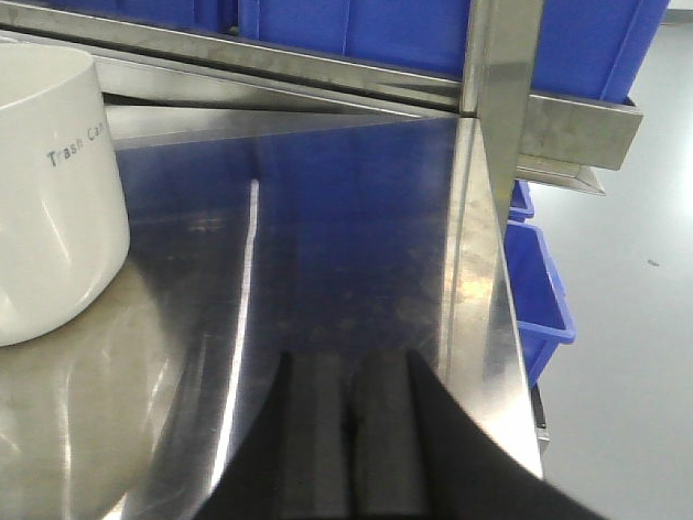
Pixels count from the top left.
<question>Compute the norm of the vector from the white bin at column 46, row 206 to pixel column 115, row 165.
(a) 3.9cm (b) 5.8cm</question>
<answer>b</answer>
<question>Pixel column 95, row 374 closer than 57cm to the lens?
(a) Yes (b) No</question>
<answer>a</answer>
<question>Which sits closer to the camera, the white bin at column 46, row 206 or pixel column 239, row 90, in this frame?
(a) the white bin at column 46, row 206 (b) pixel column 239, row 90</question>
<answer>a</answer>
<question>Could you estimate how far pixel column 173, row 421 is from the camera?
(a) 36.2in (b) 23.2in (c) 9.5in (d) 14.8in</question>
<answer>c</answer>
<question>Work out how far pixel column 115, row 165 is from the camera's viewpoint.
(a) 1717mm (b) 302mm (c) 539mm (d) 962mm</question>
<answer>b</answer>
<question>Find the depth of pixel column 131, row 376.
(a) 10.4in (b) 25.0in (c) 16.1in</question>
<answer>a</answer>
